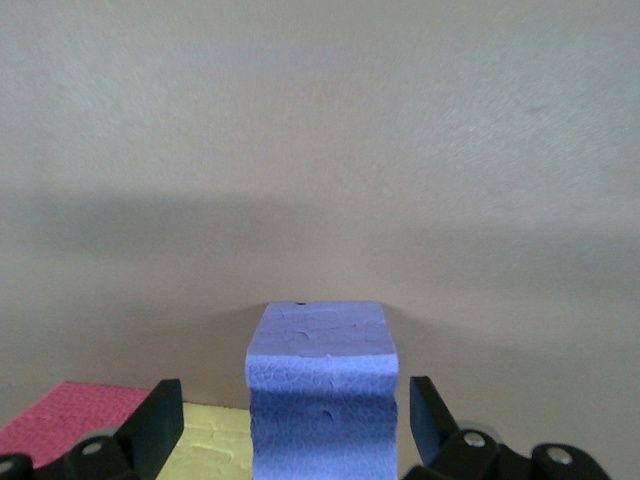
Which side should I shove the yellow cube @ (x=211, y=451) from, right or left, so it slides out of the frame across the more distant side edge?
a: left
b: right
a
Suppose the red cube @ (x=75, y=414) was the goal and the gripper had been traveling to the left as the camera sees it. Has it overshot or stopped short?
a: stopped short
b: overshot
a
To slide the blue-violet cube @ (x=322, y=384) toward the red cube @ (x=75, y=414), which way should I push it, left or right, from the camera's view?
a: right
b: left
b
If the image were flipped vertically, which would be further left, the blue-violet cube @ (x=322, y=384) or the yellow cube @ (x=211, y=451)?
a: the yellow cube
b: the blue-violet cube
a
